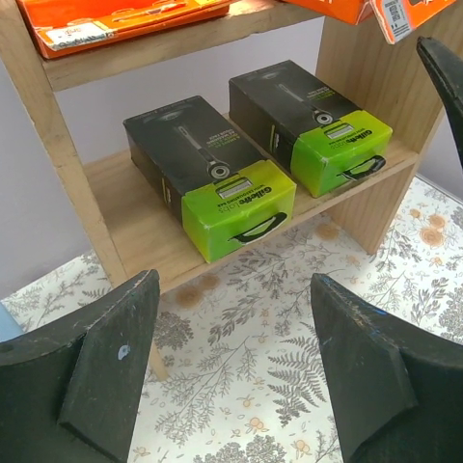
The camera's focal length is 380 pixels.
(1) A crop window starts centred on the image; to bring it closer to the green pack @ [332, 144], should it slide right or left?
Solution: Right
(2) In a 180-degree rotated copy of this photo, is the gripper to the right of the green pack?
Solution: Yes
